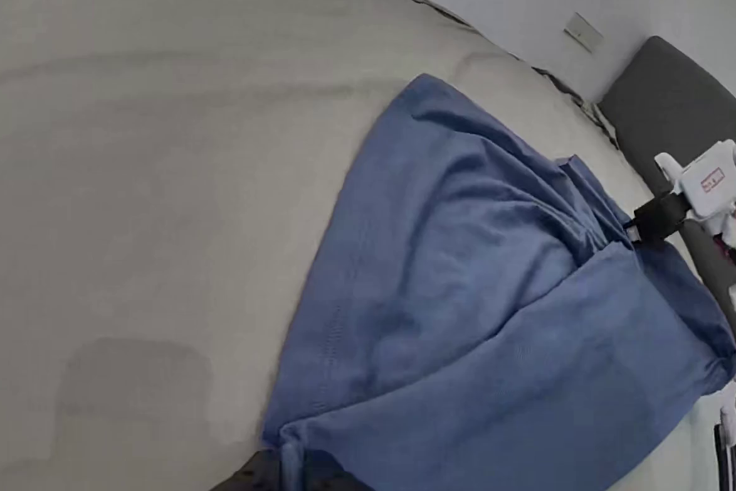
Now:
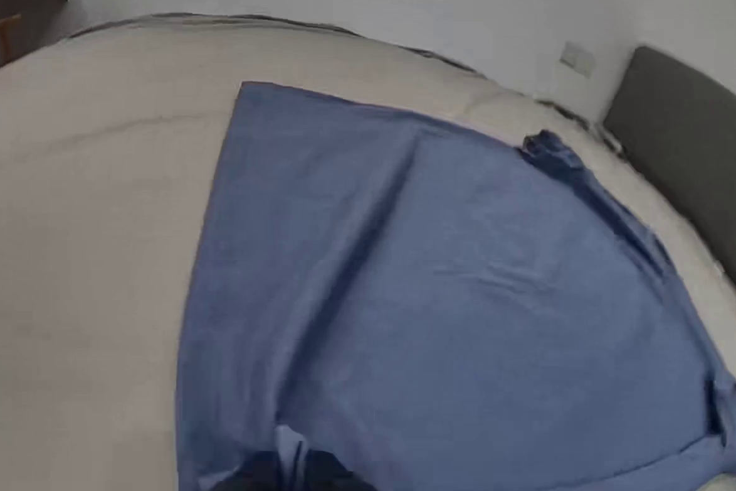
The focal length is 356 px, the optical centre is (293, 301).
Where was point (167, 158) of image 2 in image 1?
[14, 135]
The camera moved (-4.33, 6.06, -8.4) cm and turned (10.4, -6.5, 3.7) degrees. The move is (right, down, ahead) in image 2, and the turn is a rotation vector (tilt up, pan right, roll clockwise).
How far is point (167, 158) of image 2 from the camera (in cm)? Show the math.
In image 1: (14, 135)
Lens distortion: too large to triangulate
Depth ≈ 26.4 cm
